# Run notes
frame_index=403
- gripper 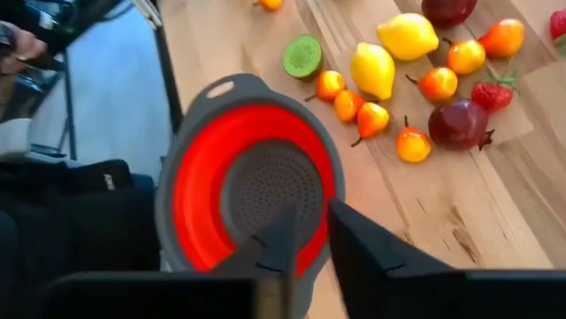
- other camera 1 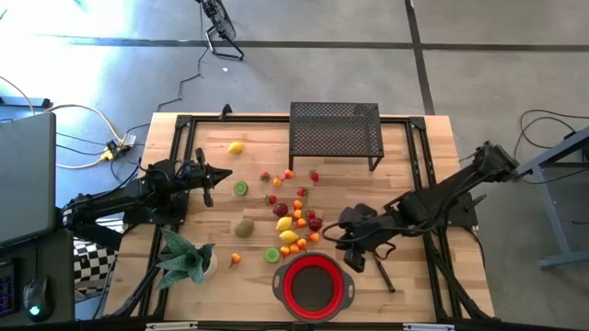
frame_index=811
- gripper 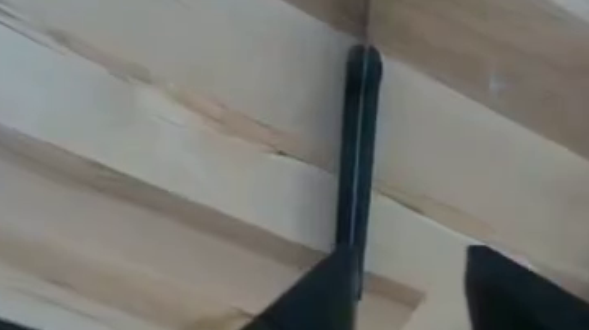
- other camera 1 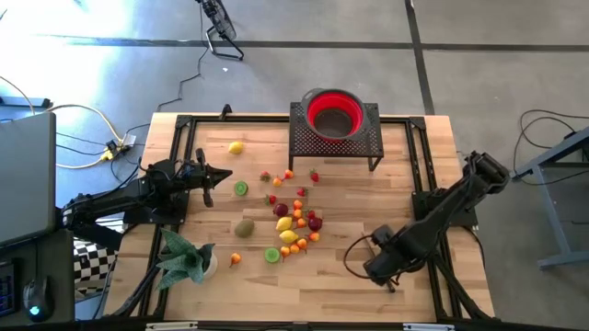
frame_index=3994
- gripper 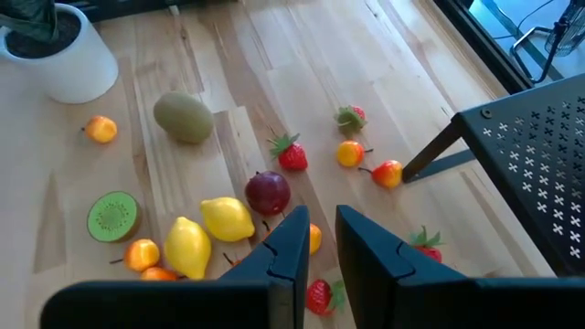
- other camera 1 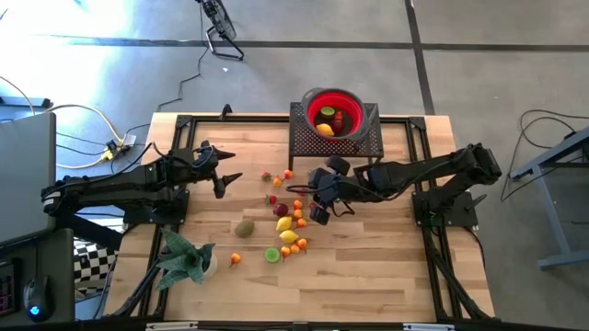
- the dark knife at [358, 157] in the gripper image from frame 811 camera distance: 0.21 meters.
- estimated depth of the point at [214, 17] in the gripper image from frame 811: 0.19 meters.
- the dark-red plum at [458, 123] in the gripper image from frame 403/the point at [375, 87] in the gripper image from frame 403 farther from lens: The point at [375, 87] in the gripper image from frame 403.
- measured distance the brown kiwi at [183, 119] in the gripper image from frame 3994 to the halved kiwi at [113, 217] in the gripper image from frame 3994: 0.12 meters.
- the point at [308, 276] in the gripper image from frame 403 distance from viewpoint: 0.23 meters.
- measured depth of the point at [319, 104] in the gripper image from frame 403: 0.34 meters.
